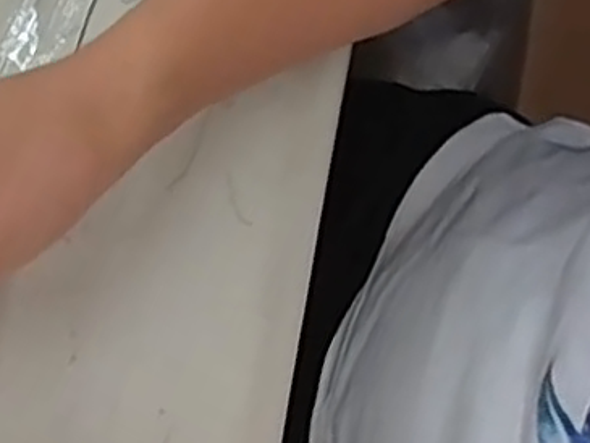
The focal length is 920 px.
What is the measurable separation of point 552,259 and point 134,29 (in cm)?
22.4

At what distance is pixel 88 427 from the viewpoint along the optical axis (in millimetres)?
327

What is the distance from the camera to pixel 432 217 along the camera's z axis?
0.494 meters

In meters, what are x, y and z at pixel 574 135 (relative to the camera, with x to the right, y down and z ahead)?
(0.144, -0.047, 0.521)

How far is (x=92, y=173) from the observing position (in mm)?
255

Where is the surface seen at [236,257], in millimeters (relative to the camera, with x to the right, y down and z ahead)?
(-23, 13, 346)

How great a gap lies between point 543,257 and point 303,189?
0.125 m

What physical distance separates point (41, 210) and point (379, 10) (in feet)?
0.518

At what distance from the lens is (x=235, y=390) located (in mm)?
337

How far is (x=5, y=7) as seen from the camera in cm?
34.3

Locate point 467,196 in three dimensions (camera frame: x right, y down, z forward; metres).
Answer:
(0.084, -0.014, 0.488)

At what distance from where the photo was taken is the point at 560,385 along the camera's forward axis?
1.112 ft

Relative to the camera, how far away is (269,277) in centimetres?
34.6

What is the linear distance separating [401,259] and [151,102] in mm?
234

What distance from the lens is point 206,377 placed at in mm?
337

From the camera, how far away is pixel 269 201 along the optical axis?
0.353 meters
